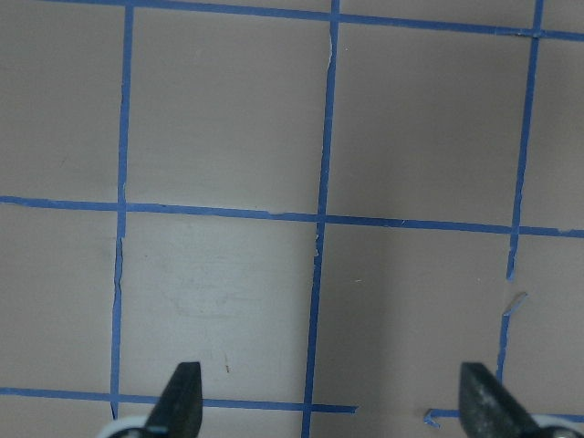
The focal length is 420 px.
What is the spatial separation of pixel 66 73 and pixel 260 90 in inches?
8.94

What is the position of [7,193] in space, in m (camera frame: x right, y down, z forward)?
(-0.341, -0.032, 0.502)

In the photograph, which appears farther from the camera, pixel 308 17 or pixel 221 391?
pixel 221 391

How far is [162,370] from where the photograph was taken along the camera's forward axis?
525 millimetres

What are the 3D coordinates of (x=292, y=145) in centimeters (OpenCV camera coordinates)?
(-0.2, -9.0, 50.7)

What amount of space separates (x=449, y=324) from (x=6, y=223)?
21.78 inches

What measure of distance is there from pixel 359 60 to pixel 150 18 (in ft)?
0.814

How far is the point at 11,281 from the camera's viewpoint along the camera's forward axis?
51.0 centimetres

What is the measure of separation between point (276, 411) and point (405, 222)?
286 mm

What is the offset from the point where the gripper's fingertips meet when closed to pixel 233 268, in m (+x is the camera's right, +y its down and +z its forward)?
(-0.087, 0.001, 0.357)

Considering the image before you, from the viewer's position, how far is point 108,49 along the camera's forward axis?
0.492m

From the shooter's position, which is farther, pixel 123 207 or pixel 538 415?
pixel 538 415

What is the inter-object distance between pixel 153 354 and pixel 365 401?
0.272 meters

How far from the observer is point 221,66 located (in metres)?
0.497

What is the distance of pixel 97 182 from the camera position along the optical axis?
1.654 feet

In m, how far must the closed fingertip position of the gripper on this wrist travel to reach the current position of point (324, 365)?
0.391

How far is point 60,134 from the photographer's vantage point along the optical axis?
19.62 inches

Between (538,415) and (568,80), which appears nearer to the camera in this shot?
(568,80)

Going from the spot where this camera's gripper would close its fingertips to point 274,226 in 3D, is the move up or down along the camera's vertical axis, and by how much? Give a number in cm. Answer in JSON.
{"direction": "up", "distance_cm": 5.0}

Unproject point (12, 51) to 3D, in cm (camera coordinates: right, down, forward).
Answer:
(-32.8, -19.7, 48.9)

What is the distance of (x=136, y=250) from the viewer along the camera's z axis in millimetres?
512

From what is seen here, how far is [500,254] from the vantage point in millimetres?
524

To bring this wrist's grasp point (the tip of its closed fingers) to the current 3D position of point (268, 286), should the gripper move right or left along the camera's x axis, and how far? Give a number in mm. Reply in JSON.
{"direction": "left", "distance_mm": 44}

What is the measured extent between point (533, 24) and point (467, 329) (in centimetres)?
37.9

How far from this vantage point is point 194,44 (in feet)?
1.621
